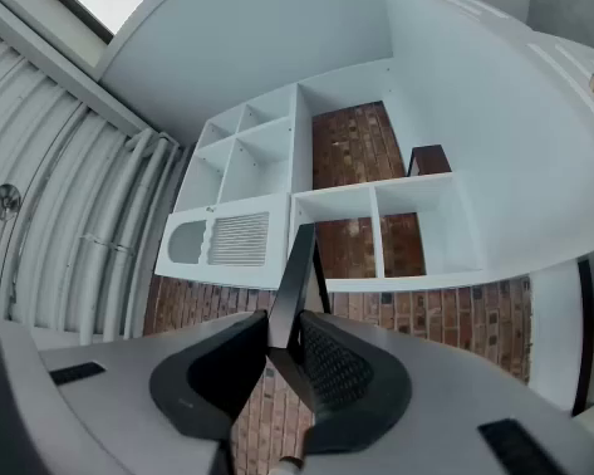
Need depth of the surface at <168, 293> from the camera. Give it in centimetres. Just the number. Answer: 109
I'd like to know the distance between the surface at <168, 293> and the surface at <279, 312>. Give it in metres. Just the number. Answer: 1.33
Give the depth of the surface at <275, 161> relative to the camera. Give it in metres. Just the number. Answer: 0.99
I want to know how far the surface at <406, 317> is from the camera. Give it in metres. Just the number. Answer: 0.64
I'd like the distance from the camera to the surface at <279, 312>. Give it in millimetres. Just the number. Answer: 108
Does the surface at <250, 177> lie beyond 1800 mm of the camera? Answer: no
